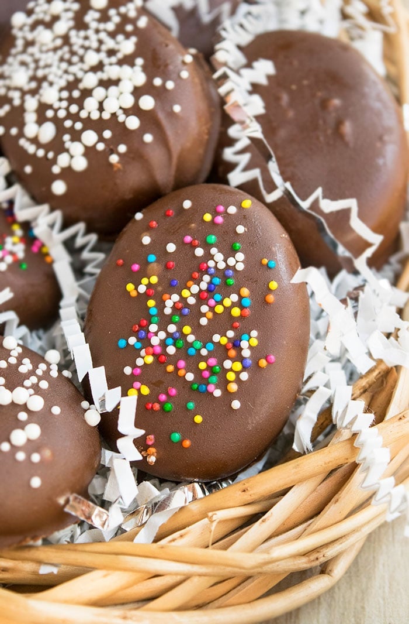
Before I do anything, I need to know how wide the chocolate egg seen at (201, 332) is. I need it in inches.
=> To grasp the chocolate egg seen at (201, 332), the gripper must open about 1.9 in.
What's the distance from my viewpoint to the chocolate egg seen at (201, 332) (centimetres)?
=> In this image, the depth of the chocolate egg seen at (201, 332) is roughly 20.4 cm.
